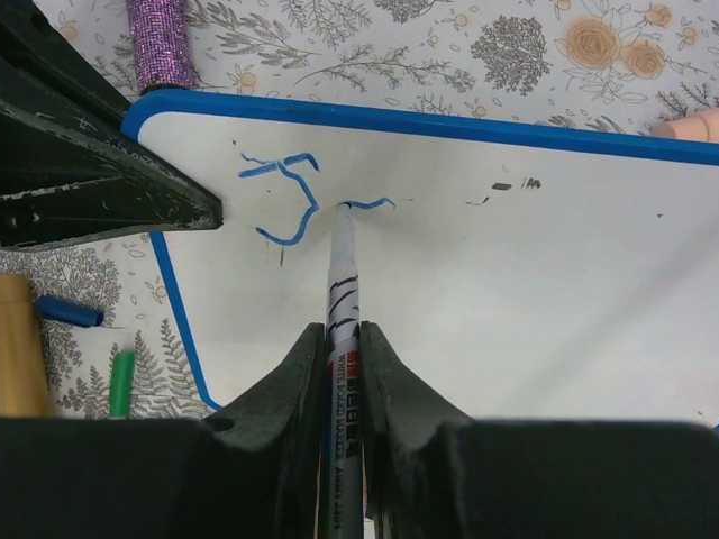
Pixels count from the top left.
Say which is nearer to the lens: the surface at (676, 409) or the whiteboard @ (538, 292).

The whiteboard @ (538, 292) is closest.

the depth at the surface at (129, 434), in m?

That's 0.033 metres.

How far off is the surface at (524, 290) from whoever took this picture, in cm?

Approximately 20.5 centimetres.

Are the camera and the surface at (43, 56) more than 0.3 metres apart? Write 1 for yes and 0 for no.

0

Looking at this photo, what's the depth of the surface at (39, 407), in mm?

Roughly 294 millimetres from the viewpoint.

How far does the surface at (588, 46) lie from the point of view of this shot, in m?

0.365 metres, roughly.

